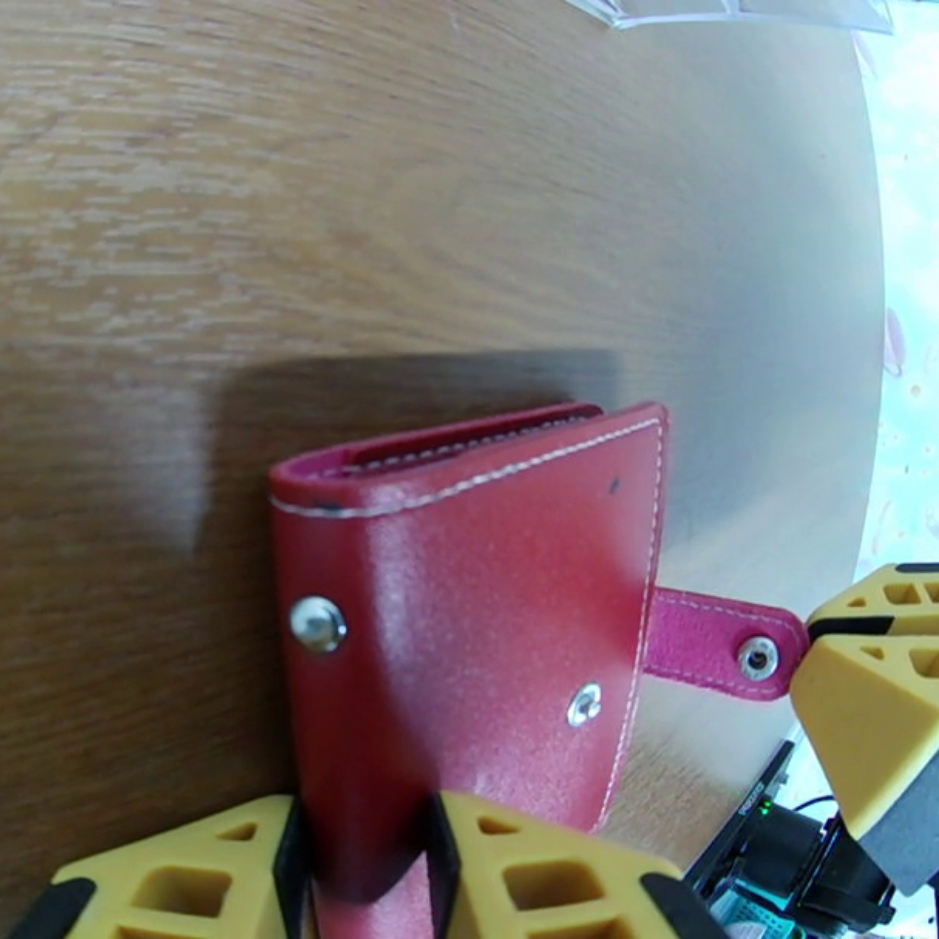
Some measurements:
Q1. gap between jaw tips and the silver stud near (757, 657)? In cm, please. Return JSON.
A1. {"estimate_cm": 8.1}

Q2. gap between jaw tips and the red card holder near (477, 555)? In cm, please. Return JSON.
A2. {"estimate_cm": 4.3}

